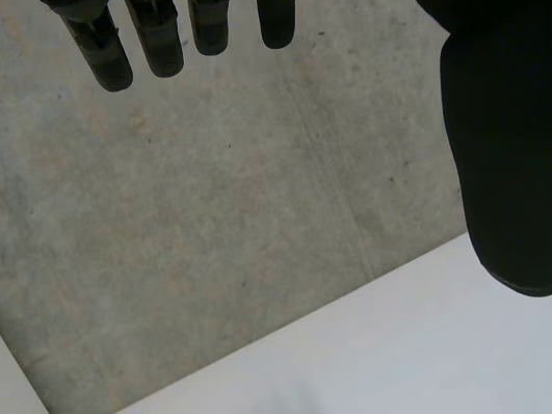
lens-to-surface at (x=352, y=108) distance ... 684 mm
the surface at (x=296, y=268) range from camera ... 702 mm
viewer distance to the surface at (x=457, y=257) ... 668 mm
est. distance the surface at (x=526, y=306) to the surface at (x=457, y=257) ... 183 mm
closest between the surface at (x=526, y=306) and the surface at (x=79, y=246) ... the surface at (x=526, y=306)
